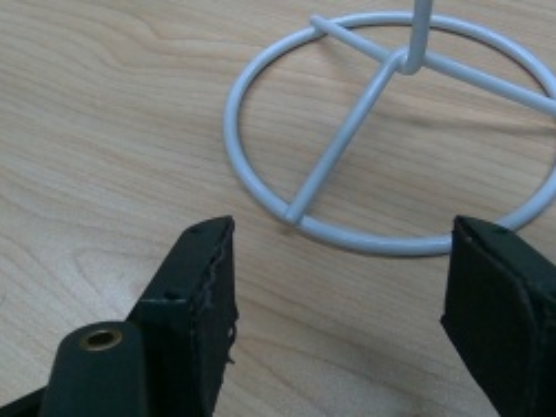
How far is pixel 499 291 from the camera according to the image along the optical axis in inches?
3.11

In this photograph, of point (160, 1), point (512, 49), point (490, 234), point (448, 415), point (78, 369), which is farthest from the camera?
point (160, 1)

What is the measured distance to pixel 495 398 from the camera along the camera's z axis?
0.081 metres

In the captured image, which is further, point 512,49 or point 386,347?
point 512,49

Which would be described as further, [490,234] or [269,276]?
[269,276]

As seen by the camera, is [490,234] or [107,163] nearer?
[490,234]

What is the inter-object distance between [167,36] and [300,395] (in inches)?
7.32

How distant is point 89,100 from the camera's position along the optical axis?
0.708ft

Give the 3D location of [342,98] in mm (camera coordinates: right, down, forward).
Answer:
(27, -45, 199)

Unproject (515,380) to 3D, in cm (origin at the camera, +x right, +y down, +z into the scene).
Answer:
(3.8, 2.8, 7.4)

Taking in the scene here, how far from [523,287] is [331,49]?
171mm

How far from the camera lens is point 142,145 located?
0.195 meters

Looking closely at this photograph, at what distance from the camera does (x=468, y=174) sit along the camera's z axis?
16.8 centimetres

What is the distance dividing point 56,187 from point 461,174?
15.0 centimetres

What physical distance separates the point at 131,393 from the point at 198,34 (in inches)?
8.38

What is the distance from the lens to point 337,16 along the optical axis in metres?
0.237

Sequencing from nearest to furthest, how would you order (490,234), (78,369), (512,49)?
1. (78,369)
2. (490,234)
3. (512,49)

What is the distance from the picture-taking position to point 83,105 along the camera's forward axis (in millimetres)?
214

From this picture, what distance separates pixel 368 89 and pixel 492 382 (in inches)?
4.27

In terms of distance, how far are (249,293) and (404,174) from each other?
7.0 centimetres

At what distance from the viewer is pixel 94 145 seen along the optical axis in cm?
19.8

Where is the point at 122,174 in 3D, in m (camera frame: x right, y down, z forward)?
(-0.059, -0.013, 0.186)

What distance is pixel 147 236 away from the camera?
6.57 inches
